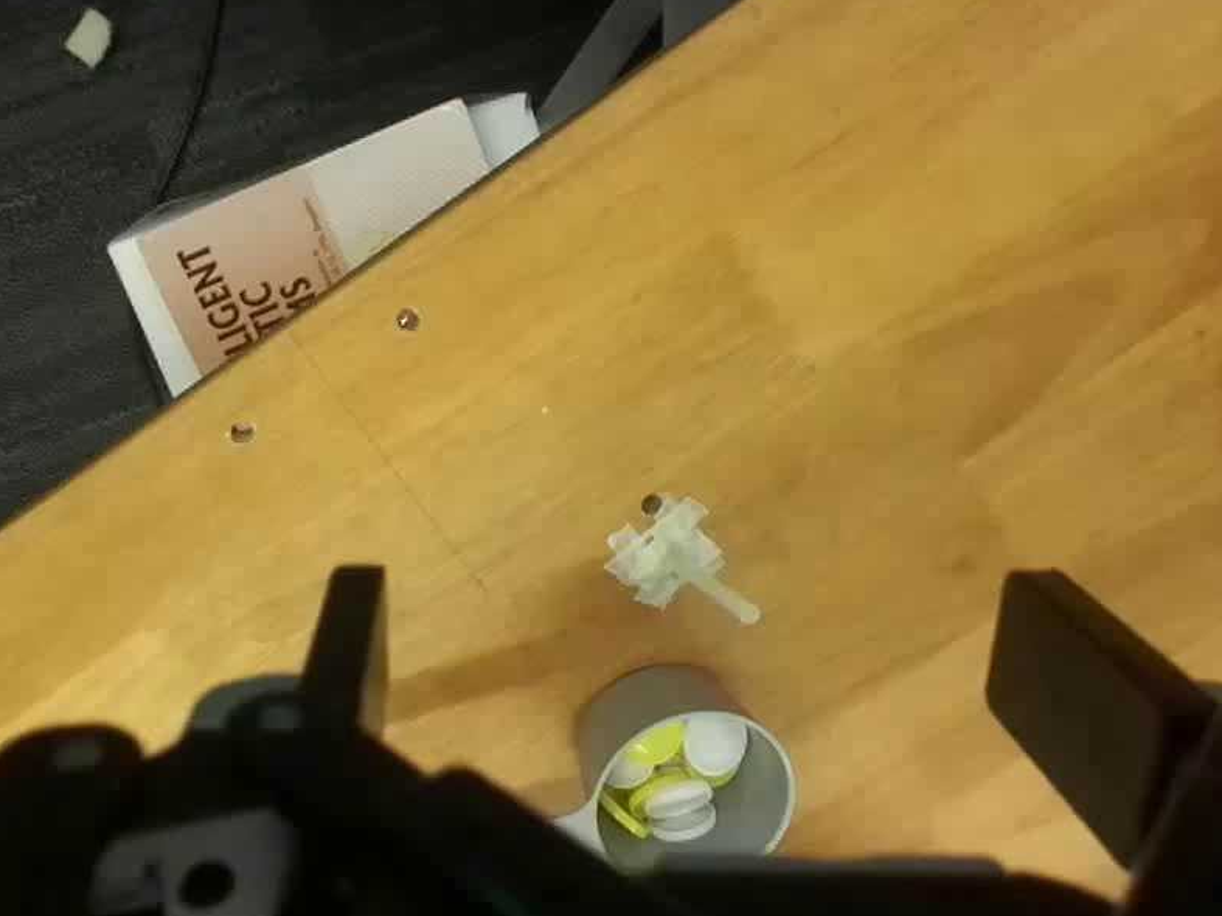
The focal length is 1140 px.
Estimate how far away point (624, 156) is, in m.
0.45
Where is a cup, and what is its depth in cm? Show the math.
Pixel: (663, 694)
Endpoints: (582, 775), (787, 750)
Size in the image = √((787 - 582)² + (775 - 750)²) = 207 px
True size ≈ 8.7 cm
Distance = focal length × true size / size in the image = 1140 × 8.7 / 207 = 47.9 cm
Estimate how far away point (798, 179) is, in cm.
45.7
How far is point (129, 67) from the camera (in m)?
1.10
